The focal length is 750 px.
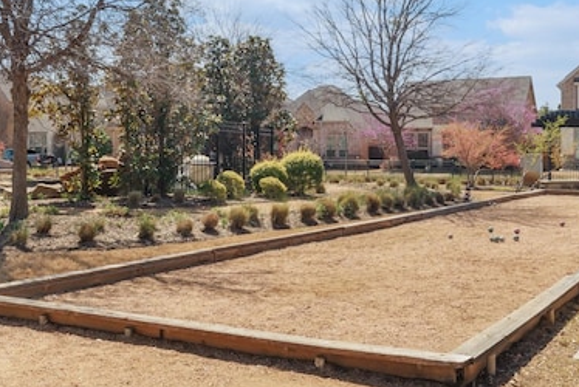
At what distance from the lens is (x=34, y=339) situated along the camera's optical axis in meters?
6.24

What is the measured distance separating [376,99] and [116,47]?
1240 centimetres

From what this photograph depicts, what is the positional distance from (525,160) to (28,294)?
2546 centimetres

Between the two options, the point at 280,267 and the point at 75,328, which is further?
the point at 280,267

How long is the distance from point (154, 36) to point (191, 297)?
6.31 meters

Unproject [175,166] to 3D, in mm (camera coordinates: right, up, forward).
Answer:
(-2963, 714, 19611)

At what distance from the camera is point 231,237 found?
41.3 ft

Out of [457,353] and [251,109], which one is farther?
[251,109]

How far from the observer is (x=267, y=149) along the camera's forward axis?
29720 millimetres

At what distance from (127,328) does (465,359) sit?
283 cm

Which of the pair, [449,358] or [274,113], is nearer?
[449,358]

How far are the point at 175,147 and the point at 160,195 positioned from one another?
4.64ft

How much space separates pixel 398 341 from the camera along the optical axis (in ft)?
19.8

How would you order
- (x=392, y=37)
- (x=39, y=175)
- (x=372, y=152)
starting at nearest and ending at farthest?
1. (x=392, y=37)
2. (x=39, y=175)
3. (x=372, y=152)

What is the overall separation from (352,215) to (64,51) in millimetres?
7047

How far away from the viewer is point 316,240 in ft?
42.3

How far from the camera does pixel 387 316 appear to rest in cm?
700

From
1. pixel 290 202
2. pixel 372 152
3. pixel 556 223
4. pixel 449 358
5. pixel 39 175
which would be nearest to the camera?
pixel 449 358

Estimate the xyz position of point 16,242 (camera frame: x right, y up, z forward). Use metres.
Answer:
(-4.01, -0.71, 11.14)

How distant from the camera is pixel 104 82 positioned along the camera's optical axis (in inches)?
629

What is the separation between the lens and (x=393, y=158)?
4684cm

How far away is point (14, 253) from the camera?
10.6 meters

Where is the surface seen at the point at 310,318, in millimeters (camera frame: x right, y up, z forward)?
(192, -1132, 6909)
